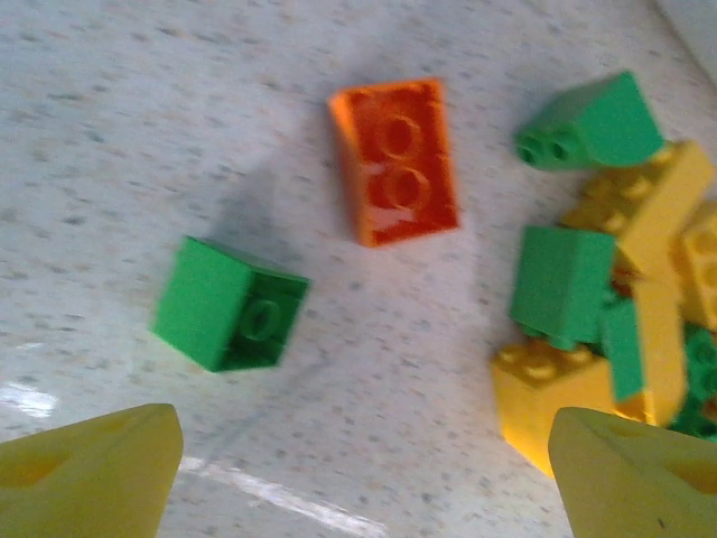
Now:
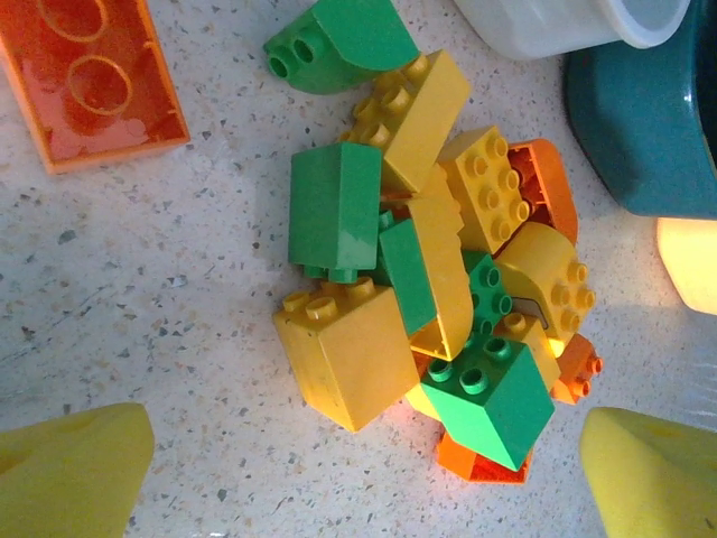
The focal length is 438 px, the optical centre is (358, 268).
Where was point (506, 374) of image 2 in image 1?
out of view
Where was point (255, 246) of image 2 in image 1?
[482, 301]
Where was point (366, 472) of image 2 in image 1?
[545, 511]
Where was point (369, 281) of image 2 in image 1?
[585, 350]
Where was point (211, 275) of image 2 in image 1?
[446, 322]
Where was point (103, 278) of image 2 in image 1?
[373, 318]
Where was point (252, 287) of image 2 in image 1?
[474, 335]
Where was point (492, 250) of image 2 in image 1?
[711, 327]
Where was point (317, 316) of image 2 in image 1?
[535, 375]
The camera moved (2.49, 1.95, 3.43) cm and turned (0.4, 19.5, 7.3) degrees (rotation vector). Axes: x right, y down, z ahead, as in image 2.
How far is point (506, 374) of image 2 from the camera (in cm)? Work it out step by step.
Same point in image 1: out of view, so can't triangulate
Depth ≈ 15.4 cm
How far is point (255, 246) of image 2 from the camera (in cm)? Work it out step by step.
Same point in image 1: (482, 301)
Lens distortion: small
Corrected for the turn = (482, 301) rotated by (-0.4, -19.5, -7.3) degrees = (333, 297)
Disparity in x = 333 − 255 = 78 px
Pixels from centre = 333 − 358 = -25 px
Depth = (focal length × move right − pixels from centre × move ahead) ÷ disparity = (438 × 2.49 − (-25) × 3.43) ÷ 78 = (1090.62 − (-85.75)) ÷ 78 = 1176.37 ÷ 78 = 15.1 cm
